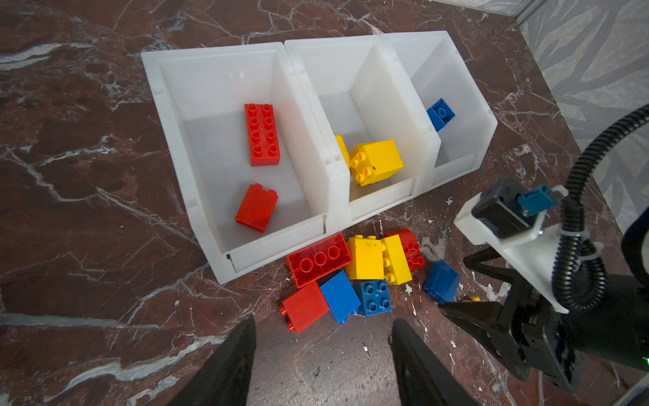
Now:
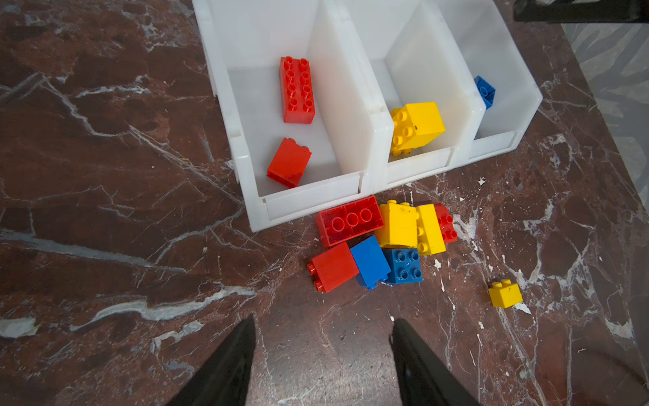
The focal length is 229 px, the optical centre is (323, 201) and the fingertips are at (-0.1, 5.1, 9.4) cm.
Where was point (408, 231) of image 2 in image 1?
[374, 266]
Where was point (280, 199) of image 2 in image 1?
[244, 252]
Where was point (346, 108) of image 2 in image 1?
[306, 154]
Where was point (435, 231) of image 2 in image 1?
[401, 261]
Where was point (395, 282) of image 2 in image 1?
[365, 315]
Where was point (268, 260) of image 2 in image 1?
[240, 305]
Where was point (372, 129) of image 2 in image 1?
[329, 178]
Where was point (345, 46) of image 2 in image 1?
[300, 99]
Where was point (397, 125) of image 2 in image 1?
[358, 164]
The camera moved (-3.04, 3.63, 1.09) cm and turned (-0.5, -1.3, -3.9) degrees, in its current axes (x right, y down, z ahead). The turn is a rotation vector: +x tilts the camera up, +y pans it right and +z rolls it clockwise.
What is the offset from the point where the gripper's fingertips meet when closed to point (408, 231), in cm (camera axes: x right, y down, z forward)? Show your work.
Same point in image 1: (374, 266)
Lens distortion: small, but non-square pixels can throw off triangulation
Estimated depth ~ 23.0 cm
Right of the camera = (x - centre x) * depth / focal length = (408 - 323) * 23.0 / 229 = 8.5 cm
Down from the camera = (y - centre y) * depth / focal length = (231 - 201) * 23.0 / 229 = 3.0 cm
From the fingertips = (right, down, depth) - fingertips = (8.5, 3.0, 23.0) - (-0.1, 5.1, 9.4) = (8.6, -2.1, 13.6) cm
Between the fingers? no
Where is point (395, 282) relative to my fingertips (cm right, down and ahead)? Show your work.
Same point in image 1: (365, 315)
Lens distortion: small, but non-square pixels can throw off triangulation
Estimated depth ~ 22.8 cm
Right of the camera ~ 7.1 cm
Down from the camera ~ 7.6 cm
From the fingertips = (right, down, depth) - fingertips = (7.1, 7.6, 22.8) - (-0.1, 5.1, 9.4) = (7.2, 2.5, 13.4) cm
Between the fingers? no
